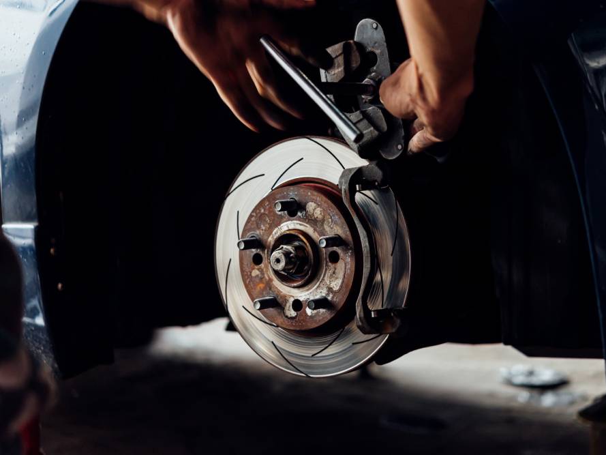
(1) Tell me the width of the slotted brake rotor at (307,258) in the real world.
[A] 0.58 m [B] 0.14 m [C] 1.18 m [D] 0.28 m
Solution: [D] 0.28 m
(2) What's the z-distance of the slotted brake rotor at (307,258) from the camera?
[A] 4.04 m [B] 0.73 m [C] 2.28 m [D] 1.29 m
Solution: [D] 1.29 m
